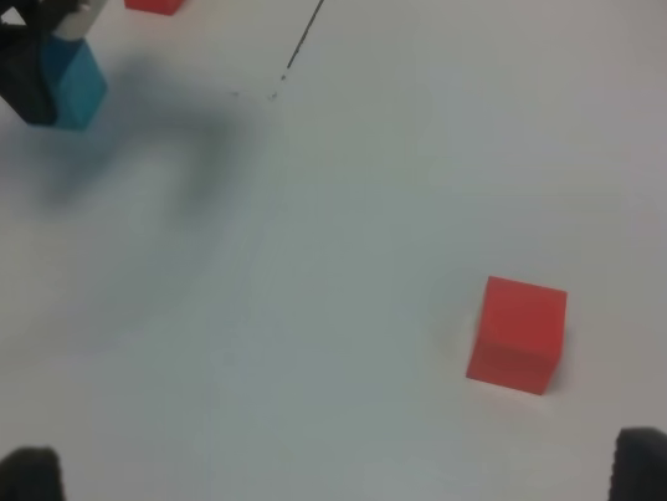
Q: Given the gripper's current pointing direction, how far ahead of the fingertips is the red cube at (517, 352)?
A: approximately 229mm
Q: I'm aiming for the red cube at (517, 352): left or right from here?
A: right
